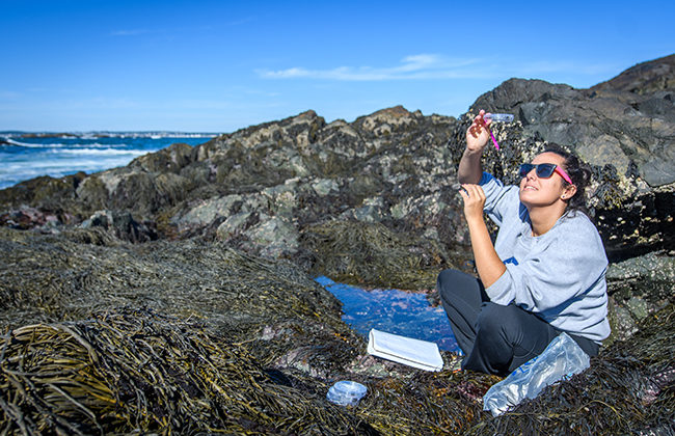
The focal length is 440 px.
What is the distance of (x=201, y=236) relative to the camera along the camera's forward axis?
739 cm

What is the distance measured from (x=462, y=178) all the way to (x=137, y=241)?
628cm

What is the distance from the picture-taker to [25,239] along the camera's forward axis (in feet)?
18.8

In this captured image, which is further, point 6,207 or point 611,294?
point 6,207

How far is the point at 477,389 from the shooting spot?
2201 millimetres

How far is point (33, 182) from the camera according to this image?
11969mm

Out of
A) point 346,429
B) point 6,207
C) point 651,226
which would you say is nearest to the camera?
point 346,429

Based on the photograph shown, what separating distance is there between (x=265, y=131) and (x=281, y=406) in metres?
13.8

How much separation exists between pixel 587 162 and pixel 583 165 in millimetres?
1433

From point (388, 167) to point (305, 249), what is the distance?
5128 mm

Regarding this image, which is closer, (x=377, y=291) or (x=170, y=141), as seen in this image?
(x=377, y=291)

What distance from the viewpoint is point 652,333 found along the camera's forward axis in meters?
2.56

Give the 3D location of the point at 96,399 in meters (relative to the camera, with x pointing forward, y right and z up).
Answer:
(1.33, -0.73, -0.55)

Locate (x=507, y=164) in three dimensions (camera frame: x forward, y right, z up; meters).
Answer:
(3.78, 1.46, 0.46)

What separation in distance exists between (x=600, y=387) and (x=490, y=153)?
2.46 m

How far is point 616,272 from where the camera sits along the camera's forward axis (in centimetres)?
355

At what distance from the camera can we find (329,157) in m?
12.6

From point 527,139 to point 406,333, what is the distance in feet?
6.31

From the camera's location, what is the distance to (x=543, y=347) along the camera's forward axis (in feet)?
6.72

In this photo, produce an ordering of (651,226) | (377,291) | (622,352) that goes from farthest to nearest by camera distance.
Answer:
(377,291) → (651,226) → (622,352)

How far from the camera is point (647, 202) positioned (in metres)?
3.21

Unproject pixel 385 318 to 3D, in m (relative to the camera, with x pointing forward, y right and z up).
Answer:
(3.90, 0.43, -0.89)

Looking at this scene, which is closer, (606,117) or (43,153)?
(606,117)
